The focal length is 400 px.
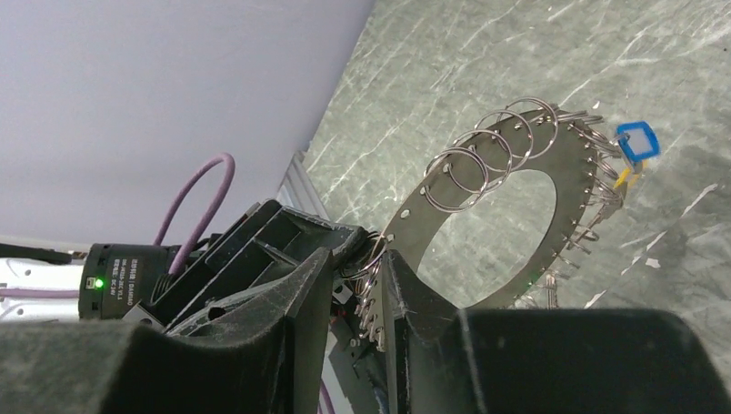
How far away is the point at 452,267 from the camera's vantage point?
16.17 inches

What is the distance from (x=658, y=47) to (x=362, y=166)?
1.205 ft

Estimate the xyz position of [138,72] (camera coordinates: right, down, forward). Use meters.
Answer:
(-0.316, -0.187, 0.550)

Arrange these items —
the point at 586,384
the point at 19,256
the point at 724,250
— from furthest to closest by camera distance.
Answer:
the point at 19,256 → the point at 724,250 → the point at 586,384

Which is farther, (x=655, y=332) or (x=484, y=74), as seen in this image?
(x=484, y=74)

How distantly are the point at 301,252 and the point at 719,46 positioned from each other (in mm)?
299

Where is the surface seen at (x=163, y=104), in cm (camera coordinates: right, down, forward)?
(-30.1, -15.3, 58.8)

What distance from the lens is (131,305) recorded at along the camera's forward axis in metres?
0.252

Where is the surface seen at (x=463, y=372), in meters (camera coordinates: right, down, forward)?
(0.009, 0.016, 0.038)

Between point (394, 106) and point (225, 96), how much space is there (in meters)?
0.277

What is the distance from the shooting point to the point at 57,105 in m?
0.536

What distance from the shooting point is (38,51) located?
492 mm

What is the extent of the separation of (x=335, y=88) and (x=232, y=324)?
24.55 inches

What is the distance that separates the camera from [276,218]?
0.215 meters

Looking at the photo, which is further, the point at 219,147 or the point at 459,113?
the point at 219,147

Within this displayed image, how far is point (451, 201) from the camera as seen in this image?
0.164m

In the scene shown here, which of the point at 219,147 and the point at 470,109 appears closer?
the point at 470,109

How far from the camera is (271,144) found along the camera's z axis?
705mm

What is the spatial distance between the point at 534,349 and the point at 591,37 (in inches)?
14.60

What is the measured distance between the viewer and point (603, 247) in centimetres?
29.4

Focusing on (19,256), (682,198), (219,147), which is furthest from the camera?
(219,147)

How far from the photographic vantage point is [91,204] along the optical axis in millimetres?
643

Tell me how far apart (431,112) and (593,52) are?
18.5 centimetres
